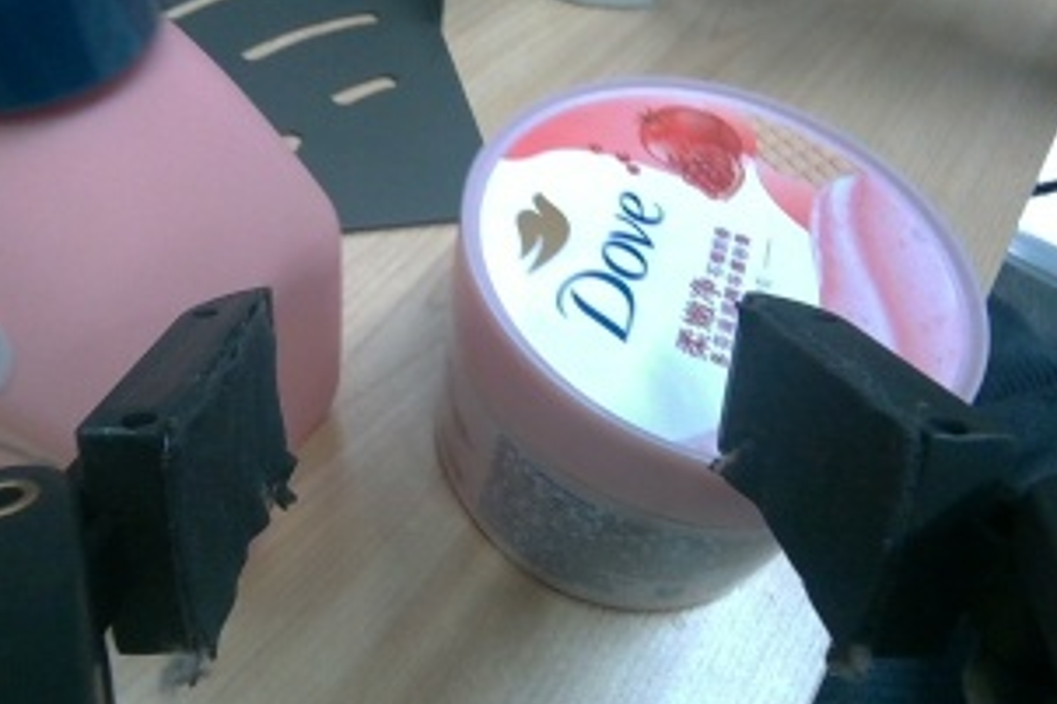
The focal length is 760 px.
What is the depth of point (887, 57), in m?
0.31
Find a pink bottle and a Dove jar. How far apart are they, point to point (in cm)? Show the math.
Pink bottle: at (71, 190), depth ~ 9.5 cm
Dove jar: at (666, 197), depth ~ 14.7 cm
Gap across the image ~ 9.1 cm
Depth gap = 14.7 - 9.5 = 5.2 cm
Straight-line distance = sqrt(gap across the image**2 + depth gap**2) = sqrt(9.1**2 + 5.2**2) = 10.5 cm
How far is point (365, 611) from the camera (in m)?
0.16
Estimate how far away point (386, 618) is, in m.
0.16
